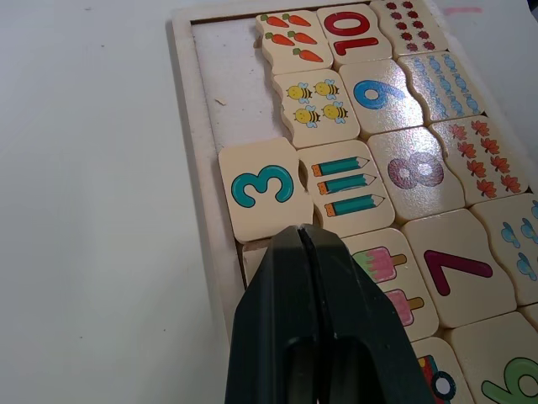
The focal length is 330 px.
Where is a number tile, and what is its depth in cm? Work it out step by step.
Position in the image: (469, 288)
Edges: (439, 215), (482, 318)
Size in the image = √((482 - 439)² + (318 - 215)²) = 112 px
Physical size ≈ 3.5 cm
Distance from the camera = focal length × physical size / size in the image = 330 × 3.5 / 112 = 10.3 cm
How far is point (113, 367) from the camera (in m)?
0.097
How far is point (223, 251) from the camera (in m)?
0.108
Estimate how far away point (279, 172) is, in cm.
11.8
